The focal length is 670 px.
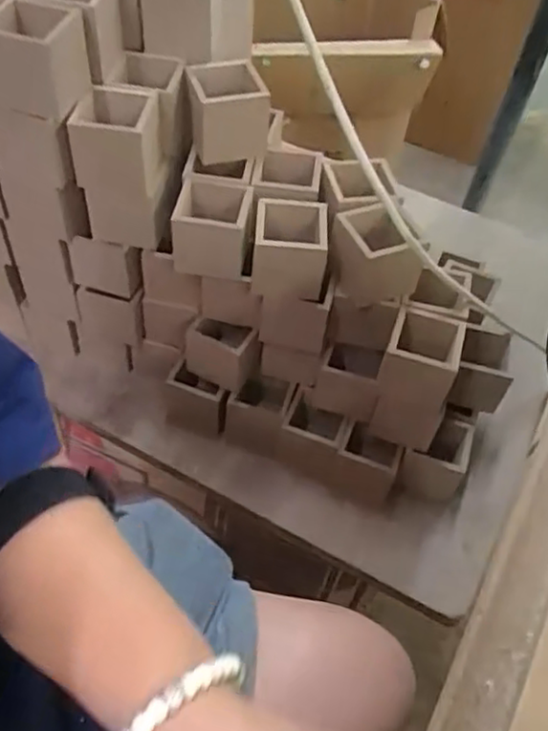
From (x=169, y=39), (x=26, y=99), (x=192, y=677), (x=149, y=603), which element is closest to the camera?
(x=192, y=677)

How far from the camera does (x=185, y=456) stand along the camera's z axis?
0.703m

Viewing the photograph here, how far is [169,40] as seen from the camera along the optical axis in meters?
0.616

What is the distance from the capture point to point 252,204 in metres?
0.605

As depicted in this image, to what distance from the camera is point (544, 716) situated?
0.329m

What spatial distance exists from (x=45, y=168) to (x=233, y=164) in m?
0.168

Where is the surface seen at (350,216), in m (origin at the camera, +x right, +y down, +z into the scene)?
(0.067, -0.131, 0.604)

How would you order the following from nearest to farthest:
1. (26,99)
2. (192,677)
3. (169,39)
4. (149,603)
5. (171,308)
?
(192,677), (149,603), (26,99), (169,39), (171,308)

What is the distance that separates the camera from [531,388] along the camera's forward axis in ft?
2.414

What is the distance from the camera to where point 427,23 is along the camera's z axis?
1.111 meters

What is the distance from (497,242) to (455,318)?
0.452 metres

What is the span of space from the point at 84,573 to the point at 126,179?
1.318 ft

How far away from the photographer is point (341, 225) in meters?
0.596

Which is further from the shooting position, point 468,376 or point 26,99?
point 468,376

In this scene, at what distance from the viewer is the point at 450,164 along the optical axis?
1841 mm

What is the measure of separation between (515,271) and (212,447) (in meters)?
0.457

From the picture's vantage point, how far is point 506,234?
998mm

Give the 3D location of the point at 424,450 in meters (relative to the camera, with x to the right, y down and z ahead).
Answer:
(0.146, 0.083, 0.656)

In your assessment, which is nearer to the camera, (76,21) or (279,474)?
(76,21)

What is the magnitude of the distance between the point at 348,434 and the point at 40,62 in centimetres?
43.5

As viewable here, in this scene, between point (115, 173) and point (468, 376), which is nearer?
point (115, 173)

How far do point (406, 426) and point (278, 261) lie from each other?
201 mm

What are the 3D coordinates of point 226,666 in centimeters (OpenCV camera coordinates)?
(-1.9, 11.8, 25.6)
